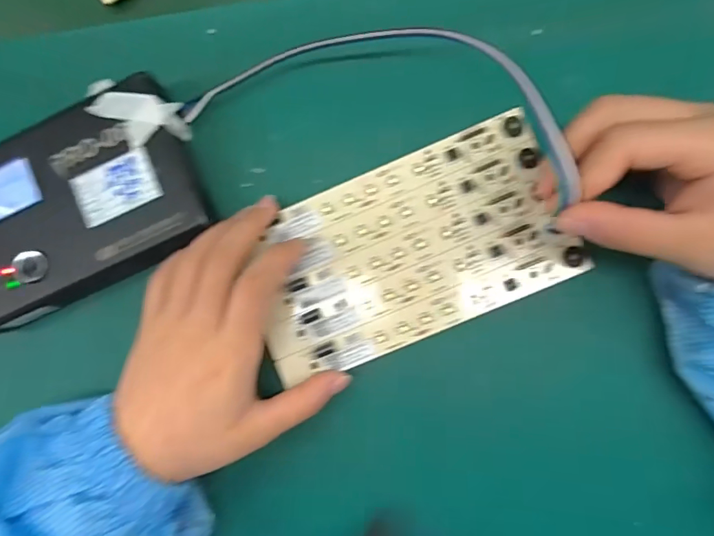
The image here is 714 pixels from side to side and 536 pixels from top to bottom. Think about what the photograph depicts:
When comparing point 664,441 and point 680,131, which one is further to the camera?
point 664,441

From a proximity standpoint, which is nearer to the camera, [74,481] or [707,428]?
[74,481]

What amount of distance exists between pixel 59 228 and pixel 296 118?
0.497ft

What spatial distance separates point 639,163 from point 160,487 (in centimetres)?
26.8

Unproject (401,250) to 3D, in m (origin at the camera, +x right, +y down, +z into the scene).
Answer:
(0.025, -0.010, 0.251)

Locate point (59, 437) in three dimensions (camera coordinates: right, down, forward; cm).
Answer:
(-15.0, 8.5, 22.1)

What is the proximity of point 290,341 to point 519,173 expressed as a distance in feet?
0.53

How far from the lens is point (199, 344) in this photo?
0.721 ft

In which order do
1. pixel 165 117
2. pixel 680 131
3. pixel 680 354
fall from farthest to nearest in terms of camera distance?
1. pixel 165 117
2. pixel 680 354
3. pixel 680 131

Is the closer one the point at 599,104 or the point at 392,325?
the point at 599,104

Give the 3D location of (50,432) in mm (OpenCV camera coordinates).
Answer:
(-156, 83, 222)

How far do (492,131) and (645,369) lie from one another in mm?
159

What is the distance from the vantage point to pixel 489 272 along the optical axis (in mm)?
248

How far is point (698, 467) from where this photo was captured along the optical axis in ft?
0.77

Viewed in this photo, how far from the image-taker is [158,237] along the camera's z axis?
245mm

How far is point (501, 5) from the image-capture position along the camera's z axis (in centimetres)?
28.0

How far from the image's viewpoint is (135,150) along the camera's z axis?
248 millimetres

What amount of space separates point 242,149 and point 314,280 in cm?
9.1

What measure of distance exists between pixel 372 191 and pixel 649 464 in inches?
8.54

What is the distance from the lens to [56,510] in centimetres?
20.0

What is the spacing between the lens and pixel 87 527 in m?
0.20

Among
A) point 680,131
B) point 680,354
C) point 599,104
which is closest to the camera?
point 680,131

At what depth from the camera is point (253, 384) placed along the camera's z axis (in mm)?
228
